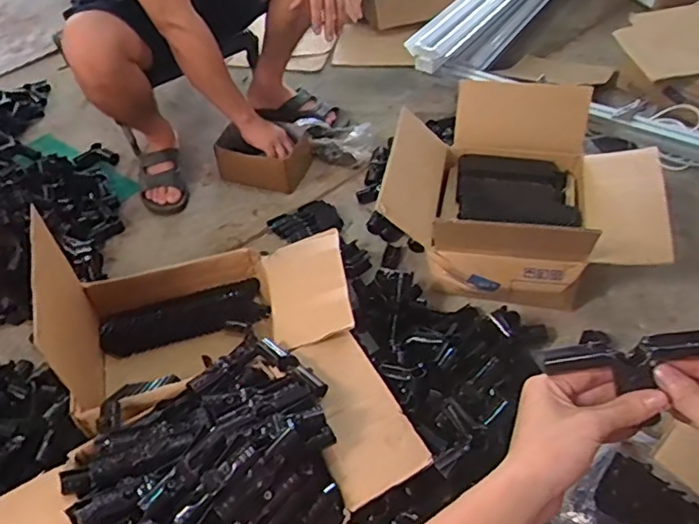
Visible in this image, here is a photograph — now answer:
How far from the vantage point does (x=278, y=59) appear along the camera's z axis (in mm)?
1445

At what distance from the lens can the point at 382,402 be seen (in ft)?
2.850

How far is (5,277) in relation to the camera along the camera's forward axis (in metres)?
1.185

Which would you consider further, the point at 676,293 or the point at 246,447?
the point at 676,293

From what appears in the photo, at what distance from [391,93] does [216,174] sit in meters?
0.560

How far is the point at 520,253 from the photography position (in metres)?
1.032

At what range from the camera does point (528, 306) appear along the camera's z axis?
3.679 feet

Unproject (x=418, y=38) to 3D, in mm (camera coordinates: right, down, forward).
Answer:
(168, -542, 1439)

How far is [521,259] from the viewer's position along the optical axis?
104.9 cm

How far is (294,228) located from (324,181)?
174 mm

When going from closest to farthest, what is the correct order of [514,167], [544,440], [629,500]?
[544,440], [629,500], [514,167]

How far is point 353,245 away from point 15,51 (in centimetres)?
136.4

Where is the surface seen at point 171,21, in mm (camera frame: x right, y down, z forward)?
(-352, -477, 1176)

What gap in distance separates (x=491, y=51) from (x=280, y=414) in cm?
167.9

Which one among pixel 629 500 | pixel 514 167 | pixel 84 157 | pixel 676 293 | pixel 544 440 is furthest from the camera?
pixel 84 157

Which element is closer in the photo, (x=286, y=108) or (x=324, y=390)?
(x=324, y=390)

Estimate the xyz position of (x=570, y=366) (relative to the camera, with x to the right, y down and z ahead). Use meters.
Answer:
(0.178, 0.084, 0.477)

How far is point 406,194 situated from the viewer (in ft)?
3.512

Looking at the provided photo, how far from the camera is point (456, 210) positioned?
118.6cm

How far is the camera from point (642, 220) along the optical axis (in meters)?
1.168

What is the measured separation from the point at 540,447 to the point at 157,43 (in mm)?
1095

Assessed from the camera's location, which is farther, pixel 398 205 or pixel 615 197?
pixel 615 197

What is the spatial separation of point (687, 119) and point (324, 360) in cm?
114.2
